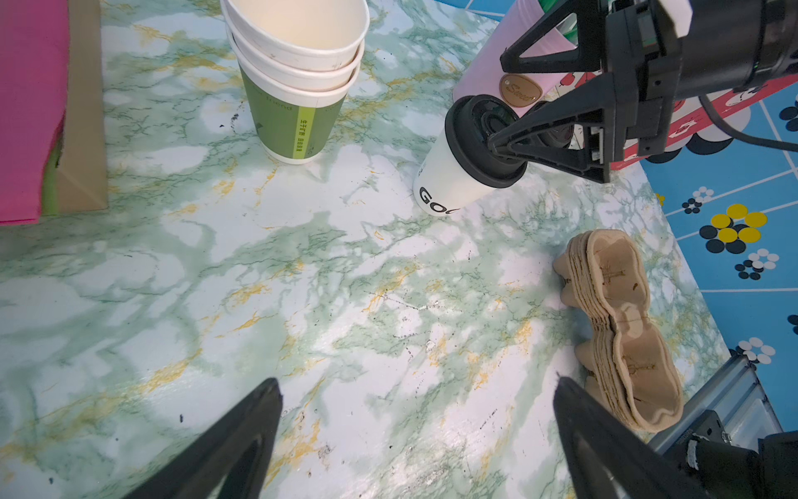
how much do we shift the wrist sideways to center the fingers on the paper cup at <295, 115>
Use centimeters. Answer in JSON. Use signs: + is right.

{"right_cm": -8.9}

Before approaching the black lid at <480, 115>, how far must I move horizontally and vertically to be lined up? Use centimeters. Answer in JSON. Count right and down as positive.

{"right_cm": 6.1, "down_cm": -6.5}

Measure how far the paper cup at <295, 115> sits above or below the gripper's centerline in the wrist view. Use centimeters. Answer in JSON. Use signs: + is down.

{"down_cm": -6.8}

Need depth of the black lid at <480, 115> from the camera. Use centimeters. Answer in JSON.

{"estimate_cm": 24.6}

